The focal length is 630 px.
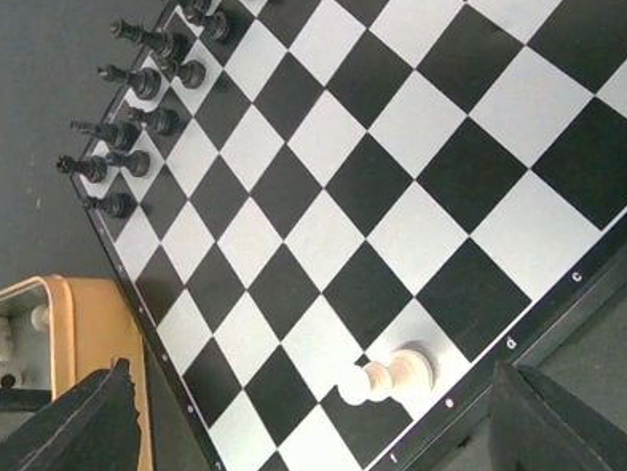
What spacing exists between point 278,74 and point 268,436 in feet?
0.541

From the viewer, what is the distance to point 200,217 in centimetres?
32.0

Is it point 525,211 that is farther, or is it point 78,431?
point 525,211

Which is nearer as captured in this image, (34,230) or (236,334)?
(236,334)

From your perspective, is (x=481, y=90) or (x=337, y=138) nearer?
(x=481, y=90)

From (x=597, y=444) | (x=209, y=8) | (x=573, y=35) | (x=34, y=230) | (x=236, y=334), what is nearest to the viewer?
(x=597, y=444)

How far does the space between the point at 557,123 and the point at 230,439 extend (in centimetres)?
19.7

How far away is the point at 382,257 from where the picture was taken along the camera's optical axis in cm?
24.9

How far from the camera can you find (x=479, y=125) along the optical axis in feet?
0.745

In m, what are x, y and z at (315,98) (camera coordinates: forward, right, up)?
(0.278, 0.001, 0.062)

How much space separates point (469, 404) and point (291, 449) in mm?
86

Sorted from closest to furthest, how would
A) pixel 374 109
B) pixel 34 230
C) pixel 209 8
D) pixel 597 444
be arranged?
pixel 597 444
pixel 374 109
pixel 209 8
pixel 34 230

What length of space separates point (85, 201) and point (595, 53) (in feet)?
1.000

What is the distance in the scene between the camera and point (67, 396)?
8.0 centimetres

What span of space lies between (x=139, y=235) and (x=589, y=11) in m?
0.253

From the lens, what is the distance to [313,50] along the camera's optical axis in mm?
281

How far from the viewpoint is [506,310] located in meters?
0.216

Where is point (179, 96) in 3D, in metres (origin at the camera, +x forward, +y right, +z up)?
(0.339, -0.074, 0.077)

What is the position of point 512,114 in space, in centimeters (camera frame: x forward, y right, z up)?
(21.9, 7.0, 4.3)

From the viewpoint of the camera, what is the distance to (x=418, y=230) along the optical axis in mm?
240

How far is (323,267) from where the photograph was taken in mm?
268

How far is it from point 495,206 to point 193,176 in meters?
0.167

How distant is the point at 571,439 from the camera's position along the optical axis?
70 millimetres
